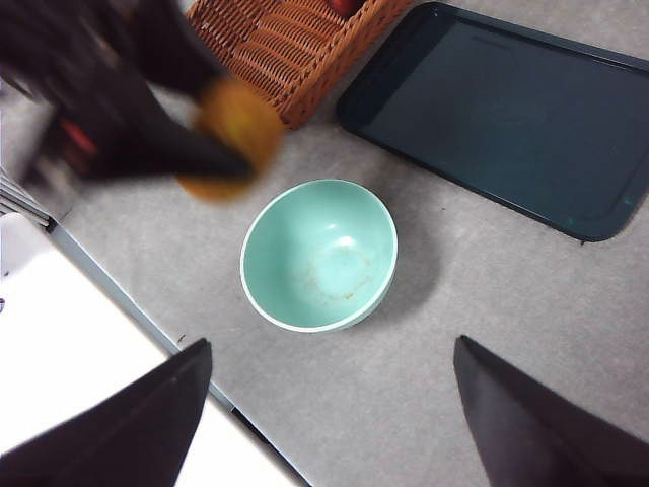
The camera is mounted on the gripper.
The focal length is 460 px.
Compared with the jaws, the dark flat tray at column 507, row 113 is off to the right.
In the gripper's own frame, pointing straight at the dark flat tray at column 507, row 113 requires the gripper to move up.
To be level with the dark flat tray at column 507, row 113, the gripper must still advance 30 centimeters.
